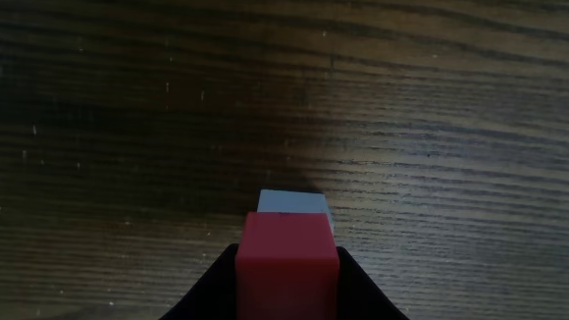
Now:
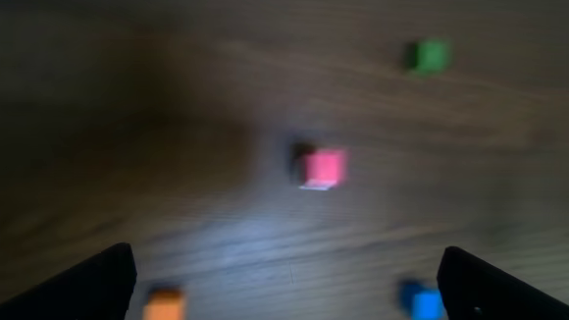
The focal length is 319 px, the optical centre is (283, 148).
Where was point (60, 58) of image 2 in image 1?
out of view
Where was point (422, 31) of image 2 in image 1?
out of view
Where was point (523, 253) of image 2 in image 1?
out of view
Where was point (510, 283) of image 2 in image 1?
on the gripper
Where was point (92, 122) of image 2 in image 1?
out of view
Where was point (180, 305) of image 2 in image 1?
out of view
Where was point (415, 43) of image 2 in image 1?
out of view
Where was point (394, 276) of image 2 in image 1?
out of view
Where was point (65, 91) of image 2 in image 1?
out of view
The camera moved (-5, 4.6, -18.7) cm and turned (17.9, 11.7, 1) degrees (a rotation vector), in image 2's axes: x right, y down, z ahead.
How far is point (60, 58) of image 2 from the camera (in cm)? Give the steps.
Same point in image 1: out of view, so can't triangulate
Depth ≈ 26.0 cm
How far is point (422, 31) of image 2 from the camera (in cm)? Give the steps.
Same point in image 1: out of view, so can't triangulate
Depth ≈ 34.2 cm
